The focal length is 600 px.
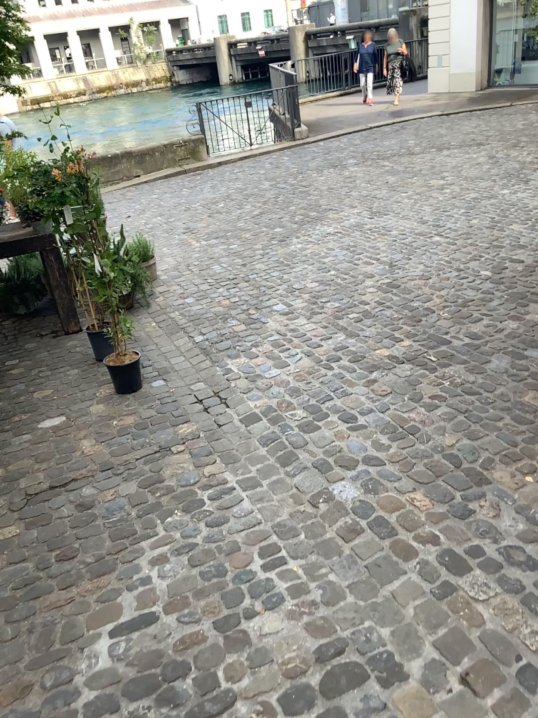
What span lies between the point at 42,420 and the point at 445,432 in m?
2.08

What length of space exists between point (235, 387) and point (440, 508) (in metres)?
1.42

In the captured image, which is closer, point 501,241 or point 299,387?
point 299,387

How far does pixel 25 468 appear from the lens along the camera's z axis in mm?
2795

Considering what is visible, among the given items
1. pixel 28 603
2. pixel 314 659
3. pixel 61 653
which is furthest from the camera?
pixel 28 603

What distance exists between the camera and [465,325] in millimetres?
3561

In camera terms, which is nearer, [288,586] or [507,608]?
[507,608]

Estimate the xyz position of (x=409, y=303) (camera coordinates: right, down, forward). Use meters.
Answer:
(0.94, -0.32, 3.98)

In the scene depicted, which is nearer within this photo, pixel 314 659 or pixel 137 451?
pixel 314 659

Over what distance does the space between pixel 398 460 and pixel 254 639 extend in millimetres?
999

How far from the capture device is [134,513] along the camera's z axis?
7.82 ft

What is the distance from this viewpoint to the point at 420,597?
1843mm

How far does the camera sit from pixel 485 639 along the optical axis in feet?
5.52

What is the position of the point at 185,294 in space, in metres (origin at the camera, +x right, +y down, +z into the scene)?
(-0.66, -0.45, 4.78)

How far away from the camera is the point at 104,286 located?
128 inches

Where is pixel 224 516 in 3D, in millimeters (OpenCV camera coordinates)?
(-169, 640, 2318)

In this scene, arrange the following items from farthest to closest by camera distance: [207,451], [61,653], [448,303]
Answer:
[448,303] → [207,451] → [61,653]

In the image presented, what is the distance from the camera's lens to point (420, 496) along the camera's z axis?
7.40 feet

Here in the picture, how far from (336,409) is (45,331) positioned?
2685mm

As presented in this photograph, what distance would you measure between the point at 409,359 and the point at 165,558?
5.78ft

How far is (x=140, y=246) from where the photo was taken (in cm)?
330

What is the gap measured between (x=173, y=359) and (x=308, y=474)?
5.04 feet

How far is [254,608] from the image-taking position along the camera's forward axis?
1881mm
